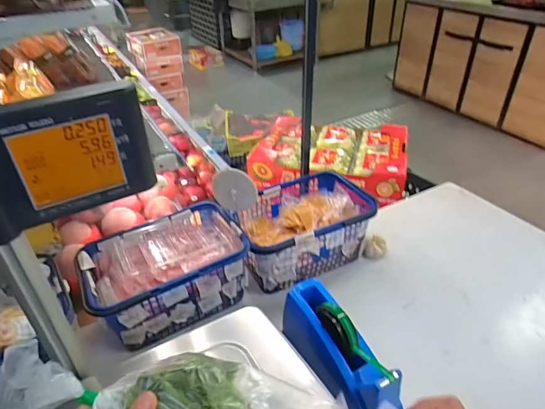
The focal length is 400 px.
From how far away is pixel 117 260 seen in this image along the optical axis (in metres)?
0.69

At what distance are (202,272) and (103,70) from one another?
978 millimetres

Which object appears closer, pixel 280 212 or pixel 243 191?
pixel 243 191

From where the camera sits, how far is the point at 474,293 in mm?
753

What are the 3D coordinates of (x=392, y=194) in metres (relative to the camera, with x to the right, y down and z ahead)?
(0.362, -0.031, 1.222)

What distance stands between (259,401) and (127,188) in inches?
9.44

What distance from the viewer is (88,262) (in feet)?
2.18

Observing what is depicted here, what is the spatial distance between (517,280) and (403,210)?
0.949 feet

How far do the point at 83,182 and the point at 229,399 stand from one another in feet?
0.78

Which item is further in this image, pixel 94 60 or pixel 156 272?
pixel 94 60

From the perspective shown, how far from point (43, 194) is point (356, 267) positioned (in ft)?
2.09

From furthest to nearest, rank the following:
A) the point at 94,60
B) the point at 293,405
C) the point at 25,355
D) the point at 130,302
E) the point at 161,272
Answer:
the point at 94,60, the point at 161,272, the point at 130,302, the point at 293,405, the point at 25,355

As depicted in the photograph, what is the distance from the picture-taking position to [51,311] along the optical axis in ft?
1.38

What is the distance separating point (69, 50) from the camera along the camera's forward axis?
1.04 m

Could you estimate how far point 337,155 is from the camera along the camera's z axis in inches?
54.18

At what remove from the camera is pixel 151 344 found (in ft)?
2.18

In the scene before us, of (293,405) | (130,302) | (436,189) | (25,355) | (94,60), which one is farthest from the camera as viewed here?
(94,60)

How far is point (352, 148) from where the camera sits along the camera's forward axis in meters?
1.44

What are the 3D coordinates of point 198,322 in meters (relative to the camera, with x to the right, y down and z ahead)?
(-0.132, 0.209, 0.696)

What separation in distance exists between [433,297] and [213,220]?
0.44 m

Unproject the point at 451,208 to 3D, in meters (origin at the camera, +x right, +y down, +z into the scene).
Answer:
(0.434, 0.010, 0.987)

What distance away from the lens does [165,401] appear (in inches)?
12.65

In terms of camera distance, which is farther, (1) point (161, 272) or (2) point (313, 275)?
(2) point (313, 275)
